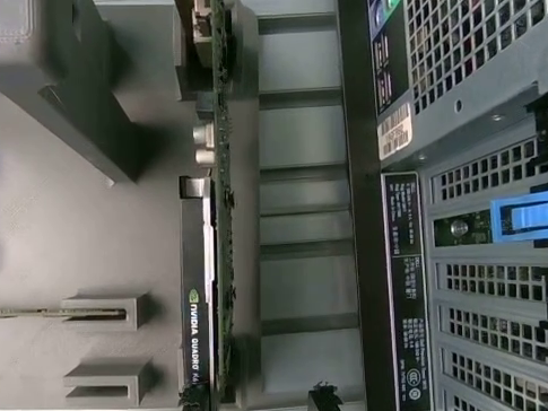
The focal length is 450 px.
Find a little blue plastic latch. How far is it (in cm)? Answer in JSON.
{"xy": [547, 210], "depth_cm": 10.2}
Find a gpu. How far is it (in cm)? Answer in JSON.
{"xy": [197, 268], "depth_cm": 15.8}
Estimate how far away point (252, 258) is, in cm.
23.1
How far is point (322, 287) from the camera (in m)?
0.237
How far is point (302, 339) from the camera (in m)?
0.238
